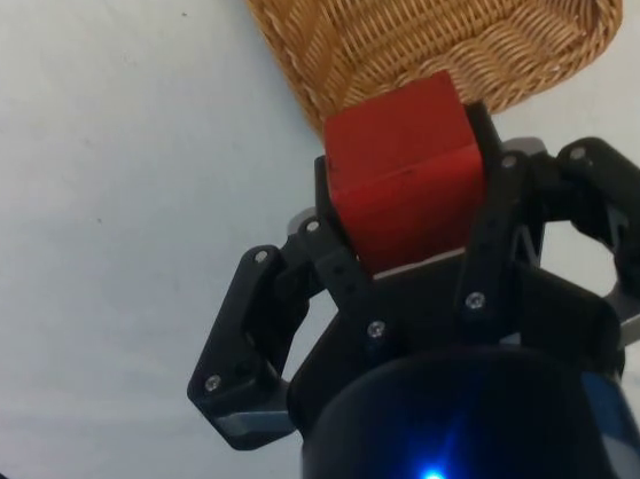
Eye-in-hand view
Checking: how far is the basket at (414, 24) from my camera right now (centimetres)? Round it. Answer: Looking through the camera, the basket at (414, 24) is about 45 cm away.
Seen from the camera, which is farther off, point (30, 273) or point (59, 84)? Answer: Between point (30, 273) and point (59, 84), the more distant from the lens is point (30, 273).
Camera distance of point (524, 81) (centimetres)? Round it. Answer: The camera is separated from point (524, 81) by 43 cm.
